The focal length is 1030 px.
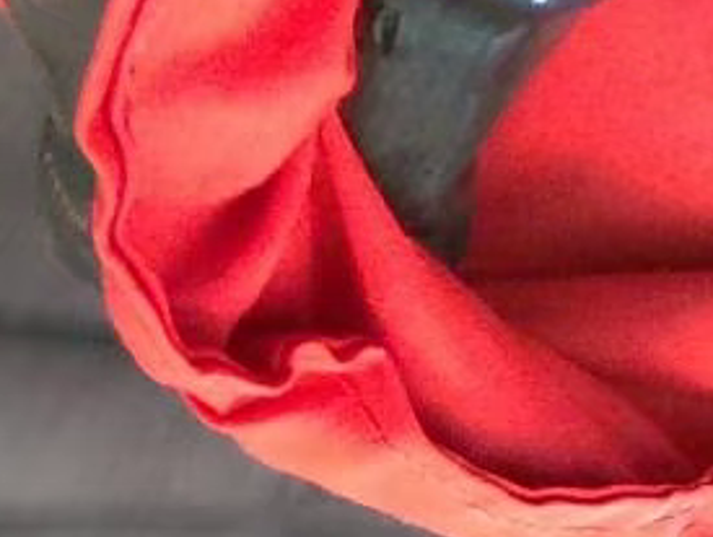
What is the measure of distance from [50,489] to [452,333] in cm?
61.7

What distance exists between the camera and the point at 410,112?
2.57 inches

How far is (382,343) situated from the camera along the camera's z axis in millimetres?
71

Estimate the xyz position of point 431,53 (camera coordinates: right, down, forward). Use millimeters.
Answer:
(4, -13, 63)

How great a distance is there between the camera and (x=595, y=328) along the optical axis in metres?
0.10

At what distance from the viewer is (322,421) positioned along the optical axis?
6.9cm

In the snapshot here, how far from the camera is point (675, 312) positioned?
100 millimetres

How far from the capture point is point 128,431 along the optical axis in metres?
0.67

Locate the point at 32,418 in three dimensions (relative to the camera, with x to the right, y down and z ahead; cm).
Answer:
(-21.1, 9.8, 63.9)

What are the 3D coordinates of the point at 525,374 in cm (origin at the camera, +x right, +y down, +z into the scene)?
(1.3, 0.8, 7.9)

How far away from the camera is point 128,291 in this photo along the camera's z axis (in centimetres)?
5.9

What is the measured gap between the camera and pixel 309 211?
0.07 meters

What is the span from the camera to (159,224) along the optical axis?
0.197ft
